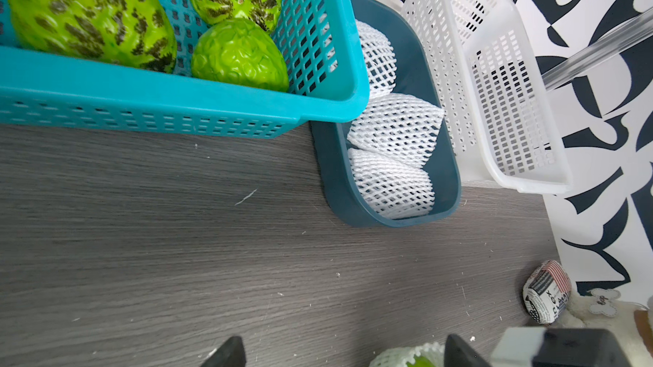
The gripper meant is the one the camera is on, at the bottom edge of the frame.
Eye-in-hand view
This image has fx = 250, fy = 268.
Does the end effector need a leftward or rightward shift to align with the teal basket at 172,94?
left
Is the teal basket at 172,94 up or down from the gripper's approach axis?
up
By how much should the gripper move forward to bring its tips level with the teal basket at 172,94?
approx. 2.3 inches
